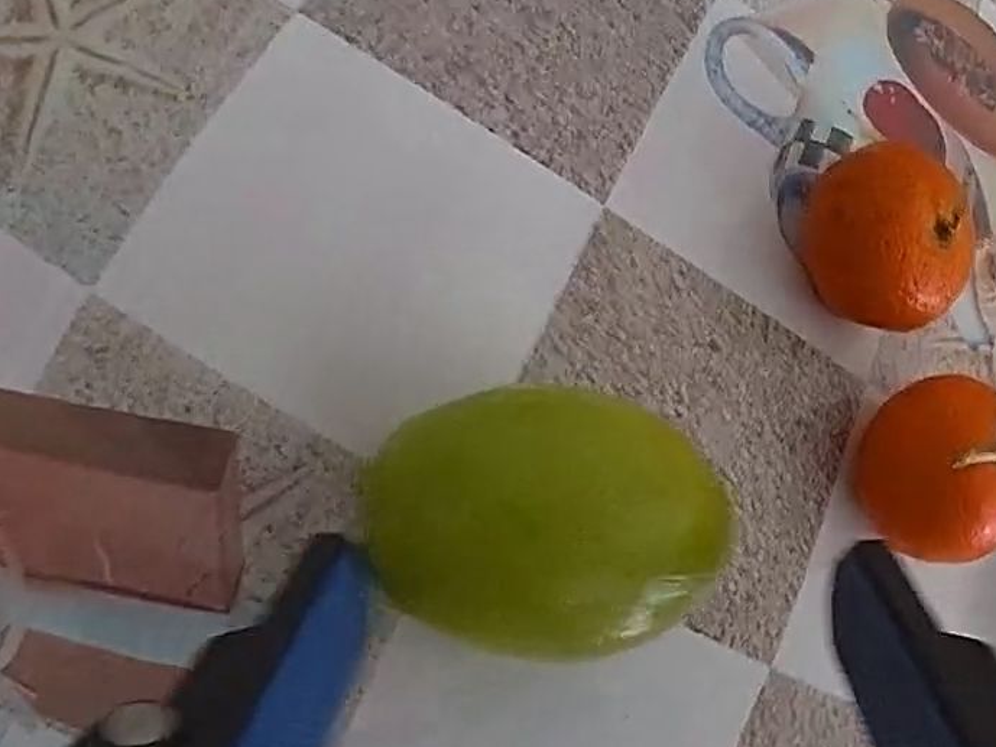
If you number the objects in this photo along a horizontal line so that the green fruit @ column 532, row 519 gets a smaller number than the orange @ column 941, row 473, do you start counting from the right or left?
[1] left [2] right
1
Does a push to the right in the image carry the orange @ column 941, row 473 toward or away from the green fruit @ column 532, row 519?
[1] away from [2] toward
1
